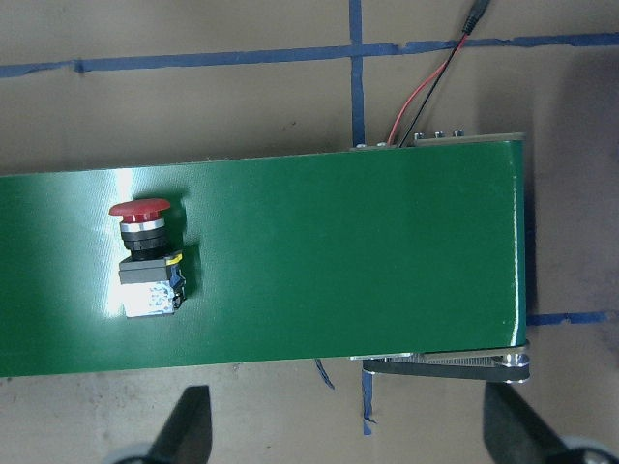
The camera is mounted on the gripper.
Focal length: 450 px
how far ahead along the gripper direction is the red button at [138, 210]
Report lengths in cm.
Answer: around 15 cm
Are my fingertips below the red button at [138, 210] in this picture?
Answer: yes
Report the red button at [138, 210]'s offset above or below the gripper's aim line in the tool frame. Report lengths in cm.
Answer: up by 6 cm
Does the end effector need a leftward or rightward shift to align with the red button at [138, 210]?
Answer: left
